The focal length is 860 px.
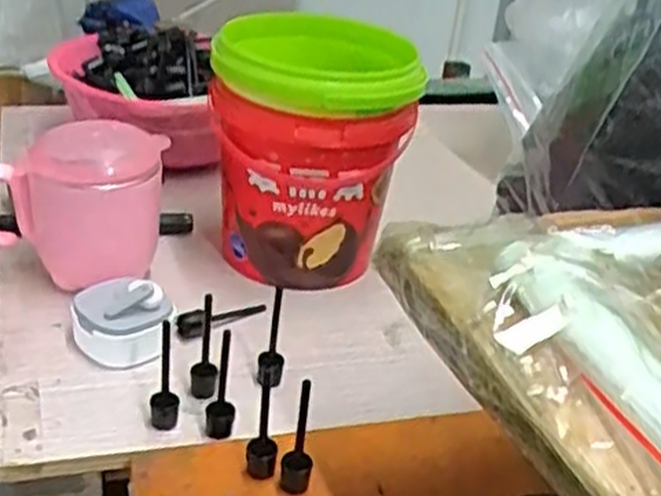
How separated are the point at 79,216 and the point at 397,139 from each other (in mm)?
203

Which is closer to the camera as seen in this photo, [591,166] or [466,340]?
[466,340]

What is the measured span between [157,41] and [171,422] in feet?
1.24

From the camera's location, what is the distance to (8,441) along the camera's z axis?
43.1cm

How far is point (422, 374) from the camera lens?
0.51 meters

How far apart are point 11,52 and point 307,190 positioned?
114.1cm

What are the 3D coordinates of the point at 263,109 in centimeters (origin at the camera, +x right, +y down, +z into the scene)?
(-4.1, -8.5, 52.8)

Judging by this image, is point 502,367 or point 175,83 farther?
point 175,83

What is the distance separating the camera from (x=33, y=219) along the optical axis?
0.52 m

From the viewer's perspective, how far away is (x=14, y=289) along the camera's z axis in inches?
21.49

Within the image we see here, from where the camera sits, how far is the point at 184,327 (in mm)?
515

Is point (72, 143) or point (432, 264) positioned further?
point (72, 143)

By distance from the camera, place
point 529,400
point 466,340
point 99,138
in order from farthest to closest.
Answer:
point 99,138 > point 466,340 > point 529,400

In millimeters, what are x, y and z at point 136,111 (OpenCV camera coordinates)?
(-145, -102, 645)

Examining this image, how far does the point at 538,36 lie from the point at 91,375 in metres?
0.50

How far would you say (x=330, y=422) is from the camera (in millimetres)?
470

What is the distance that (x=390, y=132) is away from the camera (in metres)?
0.54

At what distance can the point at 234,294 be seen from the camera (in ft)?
1.82

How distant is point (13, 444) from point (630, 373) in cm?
30.4

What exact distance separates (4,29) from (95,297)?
1112 mm

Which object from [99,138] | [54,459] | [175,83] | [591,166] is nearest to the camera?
[54,459]

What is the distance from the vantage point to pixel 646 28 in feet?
1.36

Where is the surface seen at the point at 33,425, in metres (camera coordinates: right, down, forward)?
(-0.152, 0.091, 0.437)
